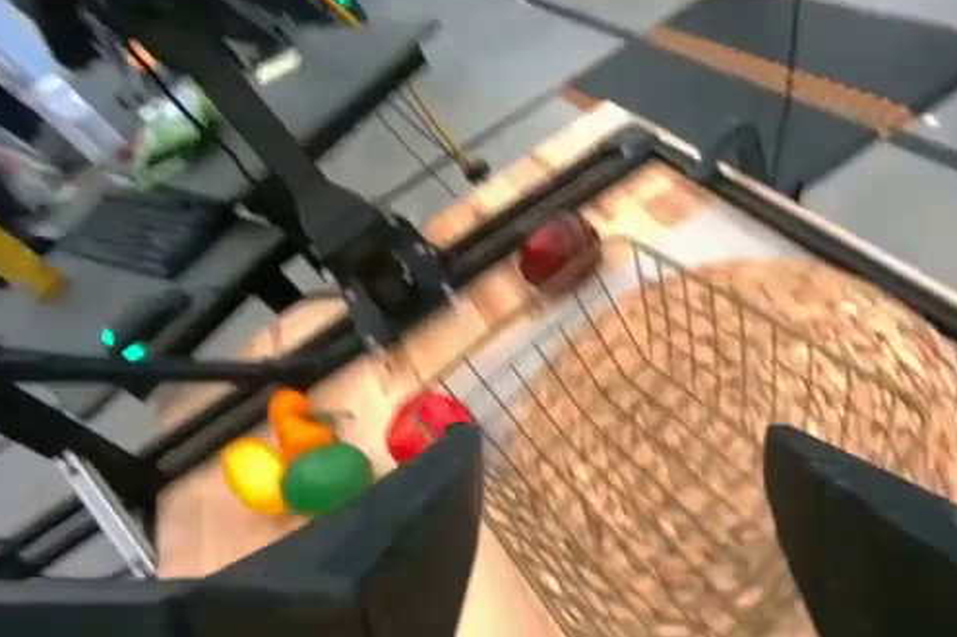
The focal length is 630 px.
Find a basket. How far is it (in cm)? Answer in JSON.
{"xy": [626, 395], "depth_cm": 56.4}
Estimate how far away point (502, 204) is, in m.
0.831
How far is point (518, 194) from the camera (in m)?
0.829
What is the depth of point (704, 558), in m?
0.446
